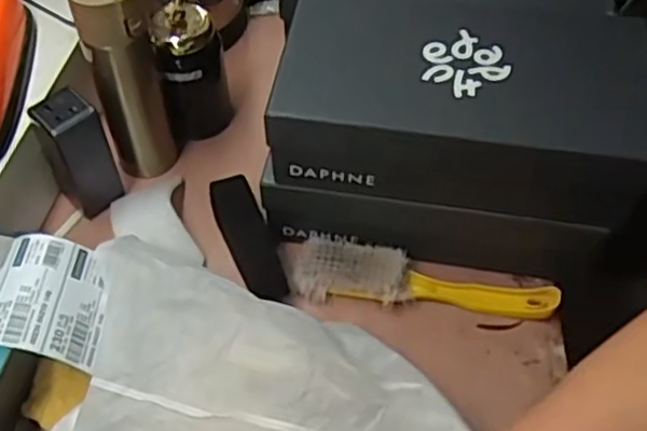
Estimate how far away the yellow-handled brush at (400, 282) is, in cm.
68.5
